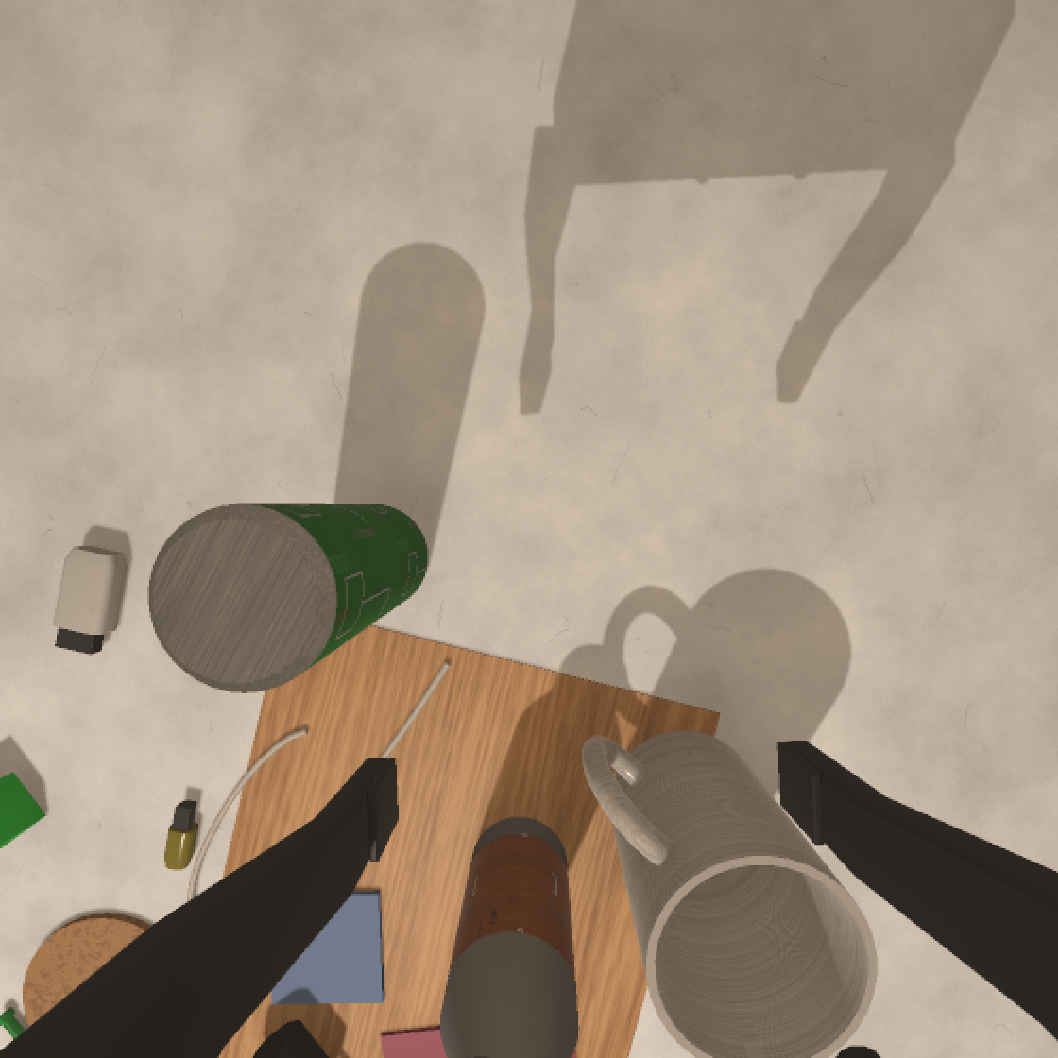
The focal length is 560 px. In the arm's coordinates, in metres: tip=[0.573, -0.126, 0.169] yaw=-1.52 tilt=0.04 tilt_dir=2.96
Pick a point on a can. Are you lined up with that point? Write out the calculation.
Can: pixel (278, 586)
Where the gripper would land: (564, 644)
Offset right in the picture ≈ -0.080 m
Offset up in the picture ≈ 0.053 m
Picture right, in the arm's axes = (cos(yaw), sin(yaw)) = (cos(-1.52), sin(-1.52)) = (0.051, -0.999)
Picture up, in the arm's axes = (-sin(yaw), cos(yaw)) = (0.999, 0.051)
Move = offset right · picture right + offset up · picture up = -0.080 · (0.051, -0.999) + 0.053 · (0.999, 0.051) = (0.049, 0.083) m
New position = tip + move = (0.573, -0.126) + (0.049, 0.083) = (0.622, -0.043) m
Distance to move = √(0.049² + 0.083²) = 0.096 m
Lined up (within 0.02 m)? 0.096 ≥ 0.02, so no
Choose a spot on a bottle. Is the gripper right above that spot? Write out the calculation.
Bottle: pixel (512, 951)
Where the gripper would land: (564, 644)
Offset right in the picture ≈ -0.026 m
Offset up in the picture ≈ -0.089 m
Picture right, in the arm's axes = (cos(yaw), sin(yaw)) = (cos(-1.52), sin(-1.52)) = (0.051, -0.999)
Picture up, in the arm's axes = (-sin(yaw), cos(yaw)) = (0.999, 0.051)
Move = offset right · picture right + offset up · picture up = -0.026 · (0.051, -0.999) + (-0.089) · (0.999, 0.051) = (-0.090, 0.021) m
New position = tip + move = (0.573, -0.126) + (-0.090, 0.021) = (0.483, -0.105) m
Distance to move = √((-0.090)² + 0.021²) = 0.092 m
Lined up (within 0.02 m)? 0.092 ≥ 0.02, so no
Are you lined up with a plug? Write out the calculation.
Plug: pixel (182, 836)
Where the gripper would land: (564, 644)
Offset right in the picture ≈ -0.198 m
Offset up in the picture ≈ -0.087 m
Picture right, in the arm's axes = (cos(yaw), sin(yaw)) = (cos(-1.52), sin(-1.52)) = (0.051, -0.999)
Picture up, in the arm's axes = (-sin(yaw), cos(yaw)) = (0.999, 0.051)
Move = offset right · picture right + offset up · picture up = -0.198 · (0.051, -0.999) + (-0.087) · (0.999, 0.051) = (-0.097, 0.193) m
New position = tip + move = (0.573, -0.126) + (-0.097, 0.193) = (0.476, 0.067) m
Distance to move = √((-0.097)² + 0.193²) = 0.216 m
Lined up (within 0.02 m)? 0.216 ≥ 0.02, so no
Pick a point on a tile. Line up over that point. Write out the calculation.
Tile: pixel (341, 958)
Where the gripper would land: (564, 644)
Offset right in the picture ≈ -0.123 m
Offset up in the picture ≈ -0.159 m
Picture right, in the arm's axes = (cos(yaw), sin(yaw)) = (cos(-1.52), sin(-1.52)) = (0.051, -0.999)
Picture up, in the arm's axes = (-sin(yaw), cos(yaw)) = (0.999, 0.051)
Move = offset right · picture right + offset up · picture up = -0.123 · (0.051, -0.999) + (-0.159) · (0.999, 0.051) = (-0.165, 0.115) m
New position = tip + move = (0.573, -0.126) + (-0.165, 0.115) = (0.408, -0.011) m
Distance to move = √((-0.165)² + 0.115²) = 0.201 m
Lined up to begin with (within 0.02 m)? 0.201 ≥ 0.02, so no
